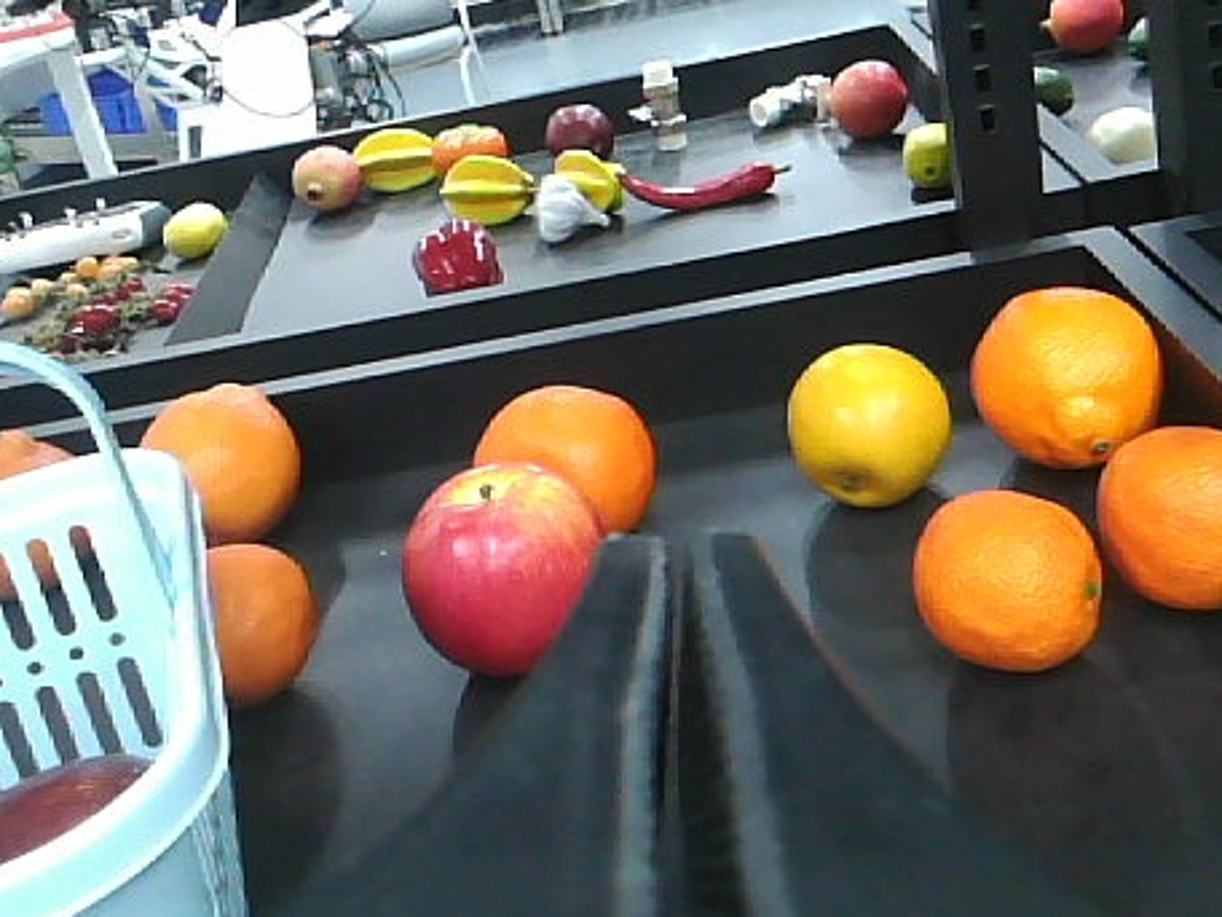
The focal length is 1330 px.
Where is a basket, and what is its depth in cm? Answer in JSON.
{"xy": [92, 666], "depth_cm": 56.7}
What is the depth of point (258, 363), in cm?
94.8
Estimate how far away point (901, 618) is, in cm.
60.7
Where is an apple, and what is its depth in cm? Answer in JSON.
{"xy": [502, 542], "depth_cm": 59.6}
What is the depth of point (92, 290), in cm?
132.2
